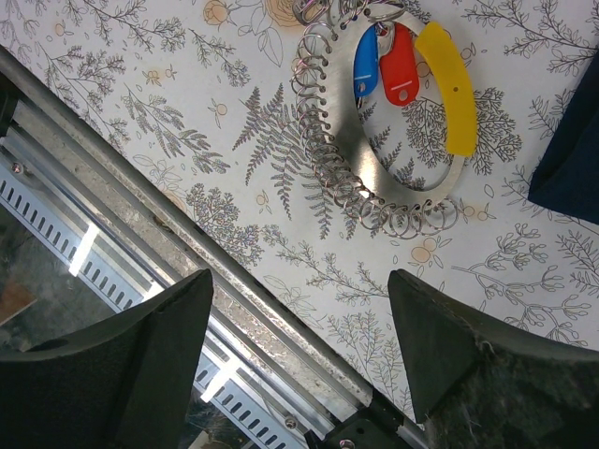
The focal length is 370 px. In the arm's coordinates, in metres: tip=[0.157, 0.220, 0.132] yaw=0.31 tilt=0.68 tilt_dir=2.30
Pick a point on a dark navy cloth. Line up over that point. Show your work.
Dark navy cloth: at (564, 182)
Spot straight below the gripper: (355, 214)
Gap right in the image ≈ 0.118 m
Gap up in the image ≈ 0.028 m
Image right, in the arm's axes = (cos(yaw), sin(yaw)) = (cos(0.31), sin(0.31)) = (0.952, 0.305)
Image up, in the arm's axes = (-sin(yaw), cos(yaw)) = (-0.305, 0.952)
Move = gap right × image right + gap up × image up = 0.118 × (0.952, 0.305) + 0.028 × (-0.305, 0.952) = (0.104, 0.063) m
New position = tip + move = (0.157, 0.220) + (0.104, 0.063) = (0.261, 0.283) m
Length of the move = √(0.104² + 0.063²) = 0.122 m
Lined up before the move (within 0.02 m)? 0.122 ≥ 0.02, so no
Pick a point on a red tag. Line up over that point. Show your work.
Red tag: at (398, 65)
Spot straight below the gripper: (355, 214)
Gap right in the image ≈ 0.024 m
Gap up in the image ≈ 0.095 m
Image right, in the arm's axes = (cos(yaw), sin(yaw)) = (cos(0.31), sin(0.31)) = (0.952, 0.305)
Image up, in the arm's axes = (-sin(yaw), cos(yaw)) = (-0.305, 0.952)
Move = gap right × image right + gap up × image up = 0.024 × (0.952, 0.305) + 0.095 × (-0.305, 0.952) = (-0.006, 0.098) m
New position = tip + move = (0.157, 0.220) + (-0.006, 0.098) = (0.151, 0.318) m
Length of the move = √((-0.006)² + 0.098²) = 0.098 m
Lined up before the move (within 0.02 m)? 0.098 ≥ 0.02, so no
